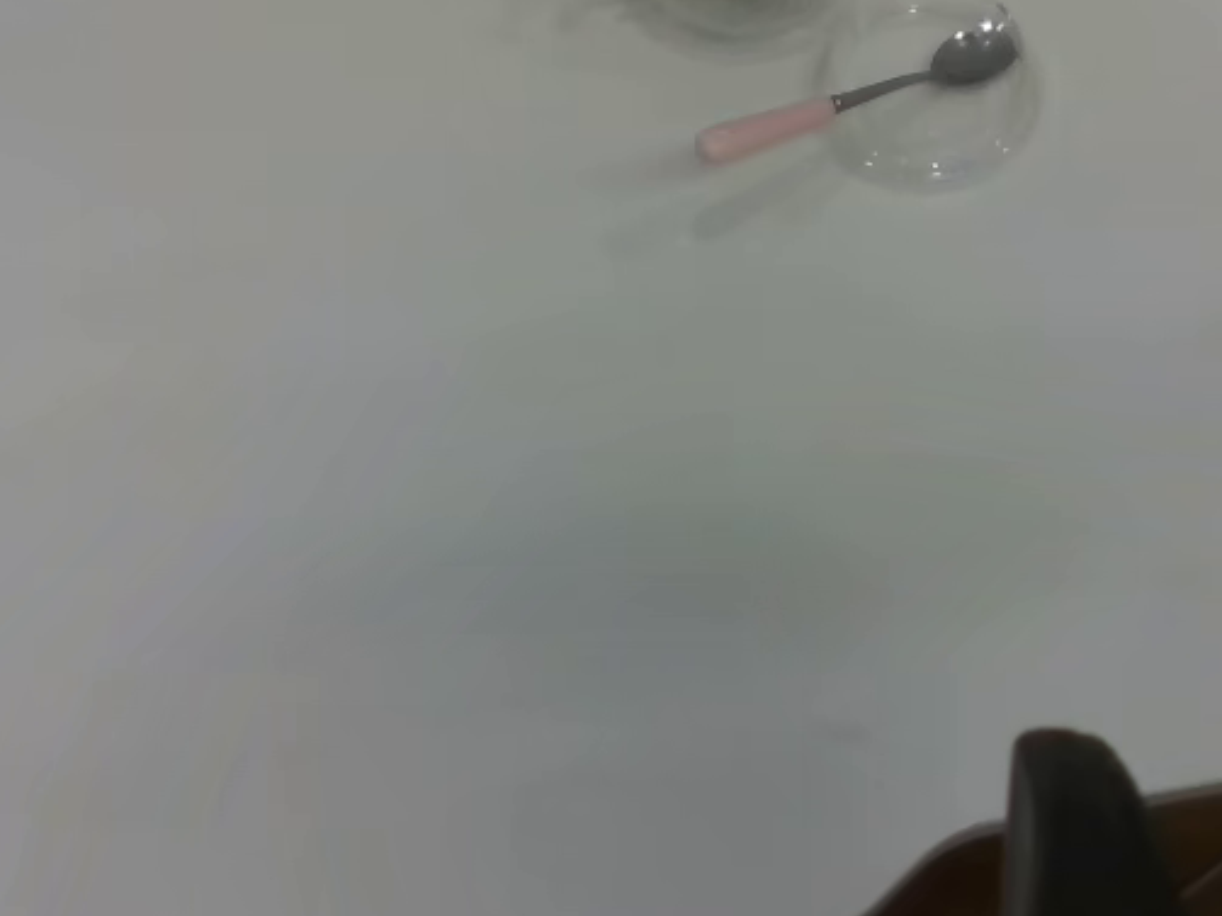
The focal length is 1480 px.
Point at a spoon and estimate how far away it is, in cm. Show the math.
Pixel: (980, 52)
Edges: (706, 160), (1013, 40)
Apparent size = sqrt((1013 - 706)**2 + (160 - 40)**2) = 330 px
Physical size ~ 12.9 cm
Depth = focal length * physical size / apparent size = 1480 * 12.9 / 330 = 57.9 cm
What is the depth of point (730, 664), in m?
0.492
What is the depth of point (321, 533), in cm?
51.8
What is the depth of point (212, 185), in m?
0.579
